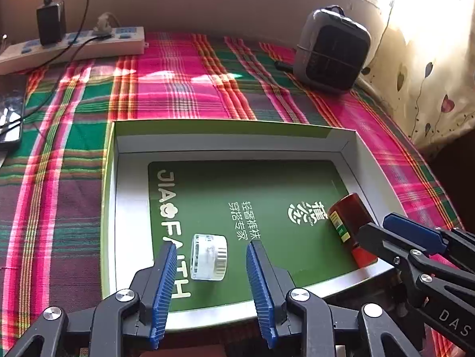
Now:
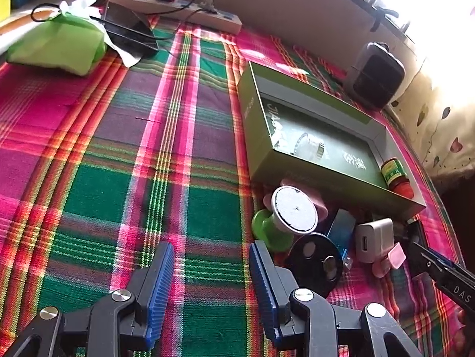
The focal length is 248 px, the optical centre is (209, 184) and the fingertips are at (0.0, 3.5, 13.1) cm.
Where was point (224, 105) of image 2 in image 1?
[90, 206]
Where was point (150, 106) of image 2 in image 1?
[7, 244]
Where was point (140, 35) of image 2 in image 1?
[0, 129]
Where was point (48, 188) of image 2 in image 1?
out of view
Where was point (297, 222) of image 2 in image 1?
out of view
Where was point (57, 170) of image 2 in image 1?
out of view
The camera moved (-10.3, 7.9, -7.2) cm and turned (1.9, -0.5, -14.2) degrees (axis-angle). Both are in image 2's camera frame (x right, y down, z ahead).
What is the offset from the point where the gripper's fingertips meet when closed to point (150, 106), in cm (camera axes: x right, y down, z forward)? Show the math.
In image 1: (7, 244)
Lens distortion: too large to triangulate
Estimated depth ~ 20.7 cm
Right of the camera ~ -5.2 cm
Down from the camera ~ -6.8 cm
From the fingertips = (right, down, depth) - fingertips = (-5.2, -6.8, 20.7) - (0.0, 3.5, 13.1) = (-5.2, -10.3, 7.6) cm
Between the fingers? no
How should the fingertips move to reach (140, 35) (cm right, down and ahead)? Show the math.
In image 1: (0, 129)
Lens distortion: too large to triangulate
Estimated depth ~ 24.6 cm
Right of the camera ~ -8.1 cm
Down from the camera ~ -17.4 cm
From the fingertips = (right, down, depth) - fingertips = (-8.1, -17.4, 24.6) - (0.0, 3.5, 13.1) = (-8.1, -20.9, 11.5) cm
Between the fingers? no
